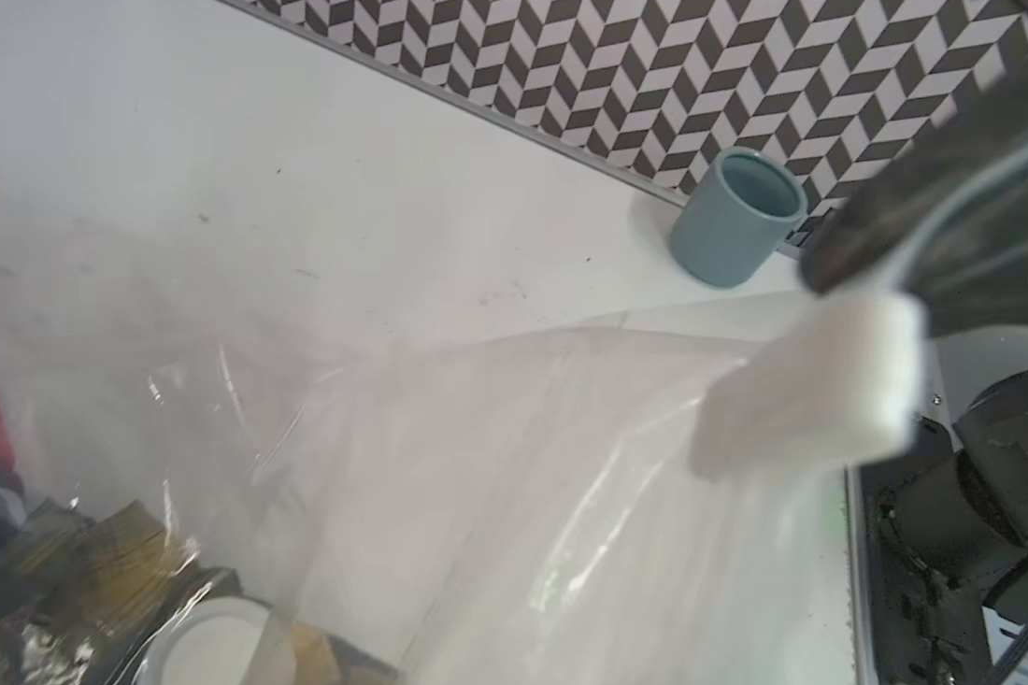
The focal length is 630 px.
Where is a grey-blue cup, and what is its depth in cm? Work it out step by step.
Pixel: (747, 206)
Edge pixels: (696, 188), (774, 250)
Span in pixels = sqrt((774 - 696)**2 + (250 - 188)**2) = 100 px
Actual span ~ 6.8 cm
Distance = focal length * actual span / span in pixels = 630 * 6.8 / 100 = 42.8 cm
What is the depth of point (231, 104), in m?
0.50
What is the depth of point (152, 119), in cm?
46.9
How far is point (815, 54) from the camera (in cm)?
48.7
